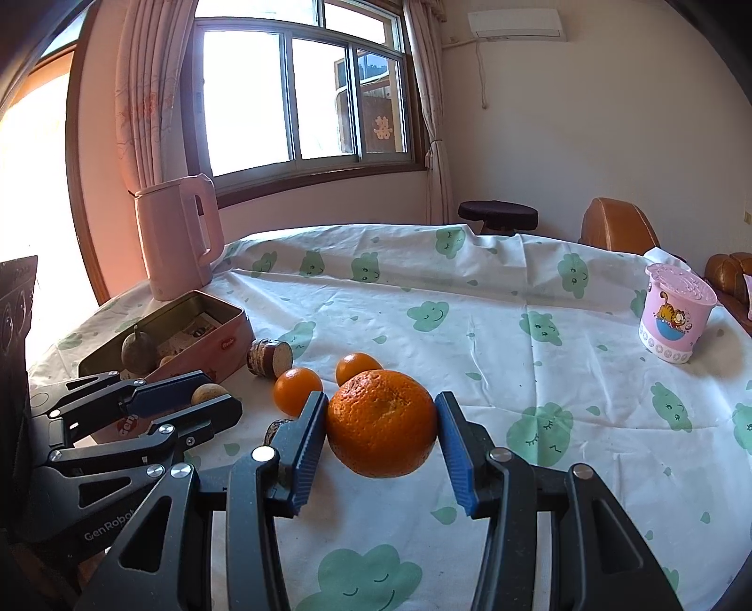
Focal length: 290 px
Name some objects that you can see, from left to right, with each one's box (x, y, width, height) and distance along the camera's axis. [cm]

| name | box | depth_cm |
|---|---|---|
| dark dried fruit | [121, 325, 38, 51] | 23.2 |
| pink electric kettle | [135, 174, 89, 127] | 41.3 |
| brown cork stopper | [247, 339, 46, 41] | 22.5 |
| black round stool | [458, 200, 80, 35] | 171.3 |

